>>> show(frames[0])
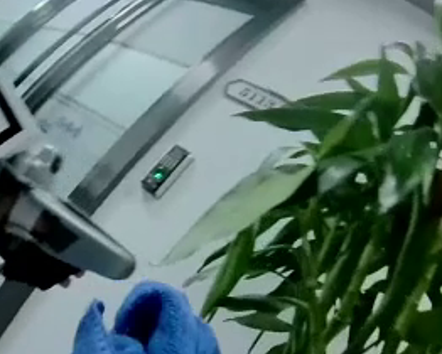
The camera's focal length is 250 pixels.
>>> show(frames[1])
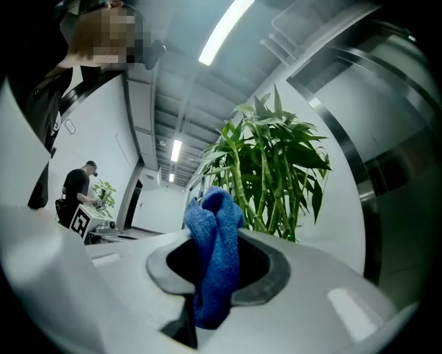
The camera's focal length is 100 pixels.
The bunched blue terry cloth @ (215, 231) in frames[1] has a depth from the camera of 8 cm.
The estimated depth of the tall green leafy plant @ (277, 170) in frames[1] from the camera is 32 cm.
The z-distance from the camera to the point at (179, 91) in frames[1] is 171 cm.
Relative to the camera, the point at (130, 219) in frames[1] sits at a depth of 416 cm.
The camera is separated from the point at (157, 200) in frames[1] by 489 cm.
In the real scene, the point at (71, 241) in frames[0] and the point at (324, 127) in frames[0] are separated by 32 cm, point to point.
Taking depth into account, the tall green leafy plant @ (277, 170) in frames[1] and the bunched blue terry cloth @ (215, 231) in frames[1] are 31 cm apart.
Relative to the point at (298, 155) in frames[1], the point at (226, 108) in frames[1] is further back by 169 cm.
